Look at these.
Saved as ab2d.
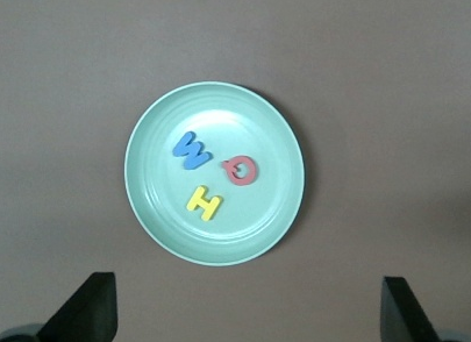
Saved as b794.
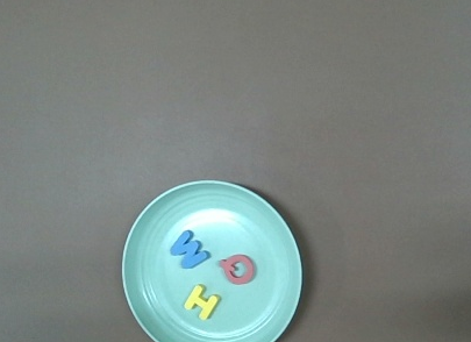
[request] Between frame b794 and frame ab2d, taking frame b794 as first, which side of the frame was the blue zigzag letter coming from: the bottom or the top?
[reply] the bottom
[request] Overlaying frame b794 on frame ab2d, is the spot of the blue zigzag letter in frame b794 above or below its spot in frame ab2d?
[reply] below
